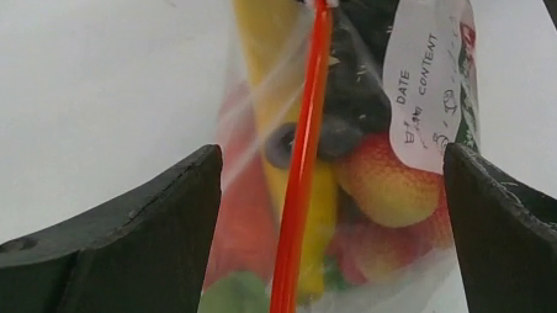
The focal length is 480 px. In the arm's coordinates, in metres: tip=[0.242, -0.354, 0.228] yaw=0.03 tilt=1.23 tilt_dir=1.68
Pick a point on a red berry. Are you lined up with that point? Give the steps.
Red berry: at (390, 178)
Where the gripper would land, going straight down: (356, 173)
Offset right in the image ≈ 0.013 m
Offset up in the image ≈ -0.002 m
Image right, in the arm's axes = (cos(yaw), sin(yaw)) = (cos(0.03), sin(0.03)) = (1.000, 0.030)
Image up, in the arm's axes = (-sin(yaw), cos(yaw)) = (-0.030, 1.000)
Move = offset right × image right + offset up × image up = 0.013 × (1.000, 0.030) + (-0.002) × (-0.030, 1.000) = (0.013, -0.002) m
New position = tip + move = (0.242, -0.354) + (0.013, -0.002) = (0.255, -0.356) m
Length of the move = √(0.013² + (-0.002)²) = 0.013 m
Lined up (within 0.02 m)? 0.013 < 0.02, so yes
